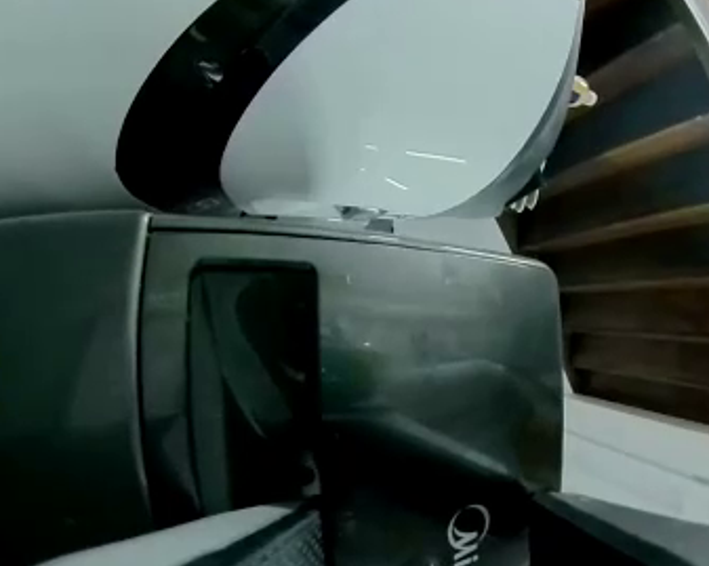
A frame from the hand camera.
**Which of the two, point (x=554, y=407) or point (x=661, y=283), is further from the camera?**
point (x=661, y=283)

**Please determine how far apart point (x=379, y=415) and point (x=661, y=283) are.**
58 inches

**Looking at this photo, what's the depth of point (x=379, y=415)?**
3 inches

**What's the depth of point (x=335, y=360) in this frame?**
3 inches

